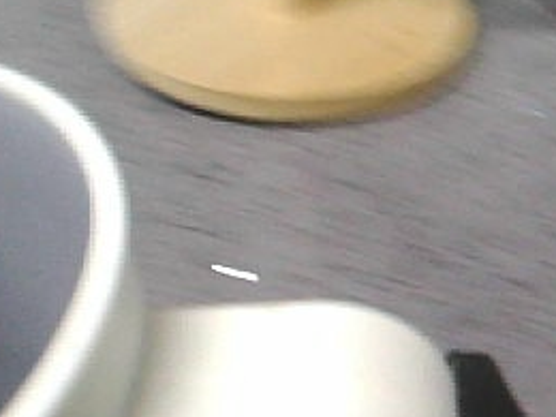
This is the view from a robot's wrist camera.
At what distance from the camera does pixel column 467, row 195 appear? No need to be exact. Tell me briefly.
Approximately 12 inches.

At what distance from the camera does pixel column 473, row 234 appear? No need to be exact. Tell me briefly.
Approximately 11 inches.

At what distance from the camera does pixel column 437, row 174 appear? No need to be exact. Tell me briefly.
Approximately 12 inches.

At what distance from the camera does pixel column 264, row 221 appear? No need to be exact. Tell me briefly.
Approximately 12 inches.

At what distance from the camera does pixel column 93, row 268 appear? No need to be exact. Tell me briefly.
Approximately 3 inches.

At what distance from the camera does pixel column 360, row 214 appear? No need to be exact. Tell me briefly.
Approximately 12 inches.

